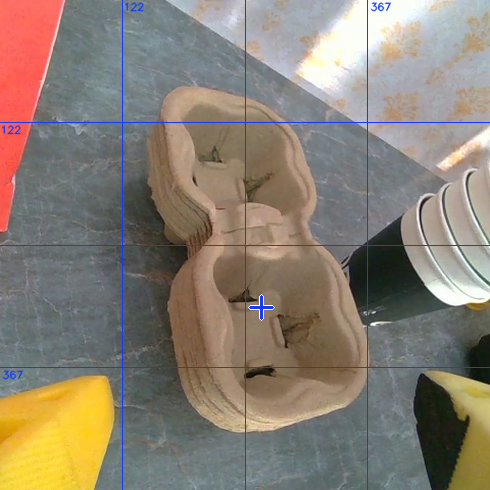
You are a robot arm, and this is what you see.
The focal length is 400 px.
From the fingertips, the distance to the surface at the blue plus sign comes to 7 inches.
